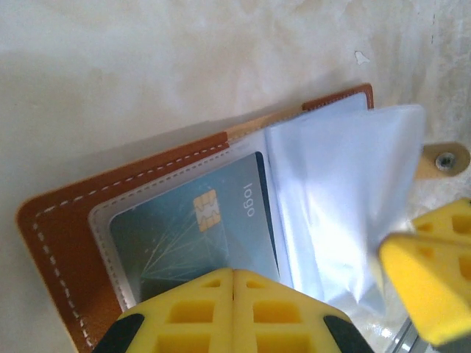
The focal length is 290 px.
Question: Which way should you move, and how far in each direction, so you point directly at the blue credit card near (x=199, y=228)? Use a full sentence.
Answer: Getting the TCP in line with the blue credit card near (x=199, y=228) takes 1.0 centimetres left and 2.2 centimetres up.

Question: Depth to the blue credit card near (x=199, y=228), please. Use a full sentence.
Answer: Measured from the camera, the blue credit card near (x=199, y=228) is 8.5 centimetres away.

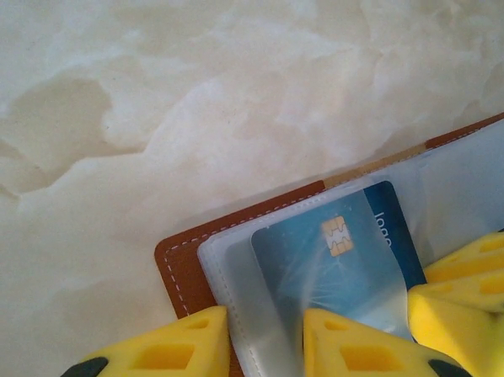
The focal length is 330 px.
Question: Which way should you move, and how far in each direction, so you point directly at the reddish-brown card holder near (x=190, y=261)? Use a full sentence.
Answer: Getting the TCP in line with the reddish-brown card holder near (x=190, y=261) takes 2.3 centimetres left and 1.4 centimetres up.

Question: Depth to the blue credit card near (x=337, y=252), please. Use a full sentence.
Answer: Measured from the camera, the blue credit card near (x=337, y=252) is 10.0 centimetres away.

